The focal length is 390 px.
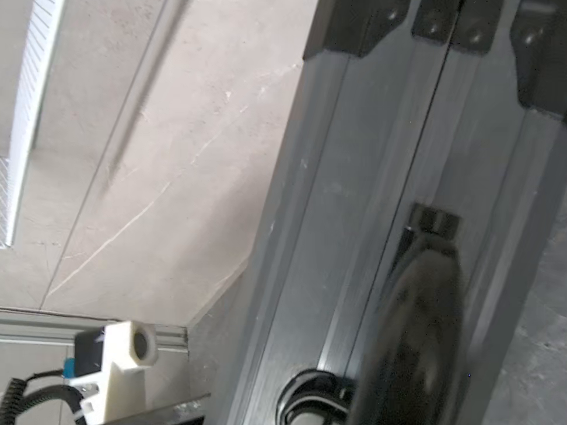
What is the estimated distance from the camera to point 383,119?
0.12 meters

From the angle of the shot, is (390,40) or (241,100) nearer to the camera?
(390,40)

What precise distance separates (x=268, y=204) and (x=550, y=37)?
0.09 metres

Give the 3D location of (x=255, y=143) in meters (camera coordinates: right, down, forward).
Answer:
(-0.028, -0.072, 0.481)

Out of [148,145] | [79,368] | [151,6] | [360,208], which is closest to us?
[360,208]

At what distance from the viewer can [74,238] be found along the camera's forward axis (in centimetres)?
55.9

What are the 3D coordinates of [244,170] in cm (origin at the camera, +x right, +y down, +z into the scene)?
(-4.4, -4.6, 51.0)

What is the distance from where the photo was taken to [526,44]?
0.10 meters

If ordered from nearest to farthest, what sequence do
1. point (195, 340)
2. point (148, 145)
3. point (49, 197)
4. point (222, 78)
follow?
1. point (222, 78)
2. point (148, 145)
3. point (49, 197)
4. point (195, 340)

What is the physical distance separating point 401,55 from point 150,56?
0.33m

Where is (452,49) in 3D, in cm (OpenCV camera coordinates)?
(4.8, -4.2, 11.0)

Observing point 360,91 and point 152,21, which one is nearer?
point 360,91

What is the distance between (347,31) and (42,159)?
0.43 metres

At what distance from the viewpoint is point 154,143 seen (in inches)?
18.26

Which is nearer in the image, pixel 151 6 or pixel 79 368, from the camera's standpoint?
pixel 79 368

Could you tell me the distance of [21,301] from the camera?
2.106ft

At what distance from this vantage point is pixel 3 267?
0.58m

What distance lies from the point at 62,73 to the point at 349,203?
0.37 meters

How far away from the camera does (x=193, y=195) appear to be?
1.733ft

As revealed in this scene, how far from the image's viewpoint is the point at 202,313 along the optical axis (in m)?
0.72

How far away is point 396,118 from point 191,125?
1.201 ft

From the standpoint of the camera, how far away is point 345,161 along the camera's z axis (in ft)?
0.39
